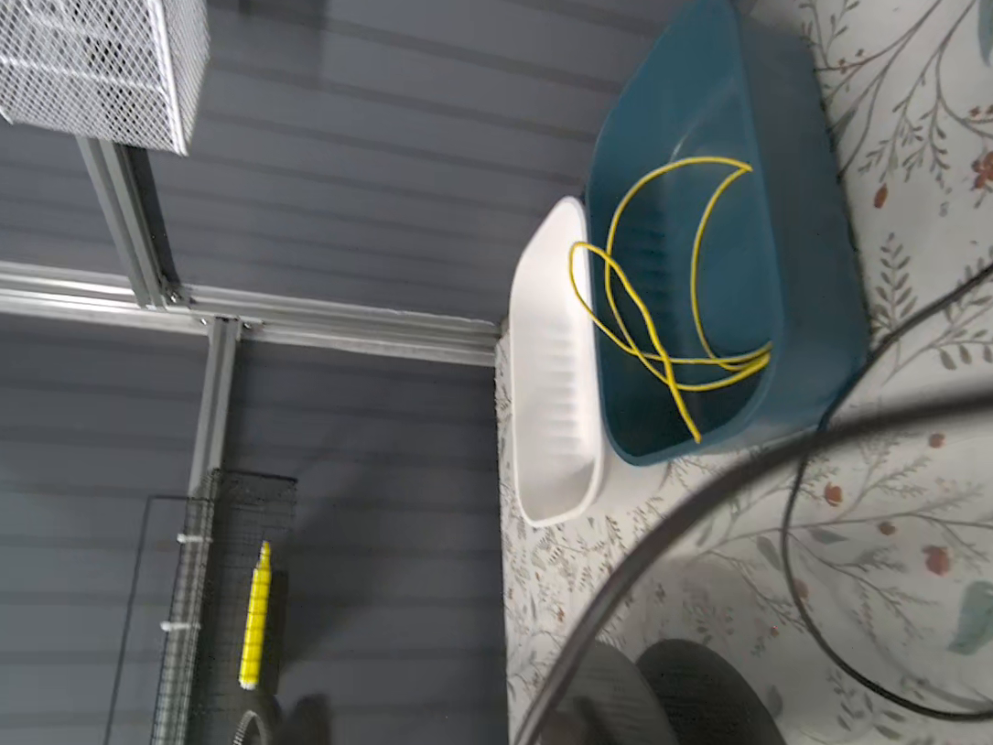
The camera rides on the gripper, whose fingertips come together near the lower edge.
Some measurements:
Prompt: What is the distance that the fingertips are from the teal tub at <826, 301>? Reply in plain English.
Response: Straight-line range from the fingertips to the teal tub at <826, 301>: 27.2 centimeters.

